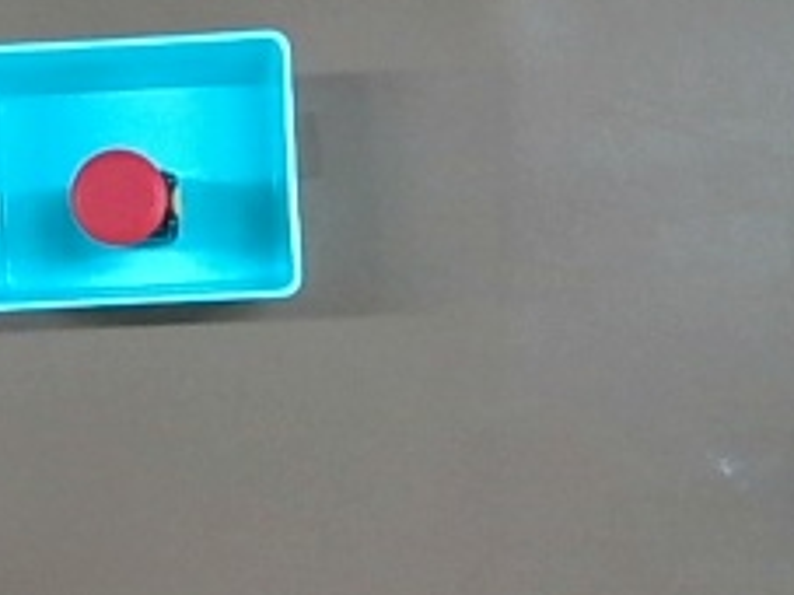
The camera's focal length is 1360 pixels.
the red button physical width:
4 cm
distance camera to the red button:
54 cm
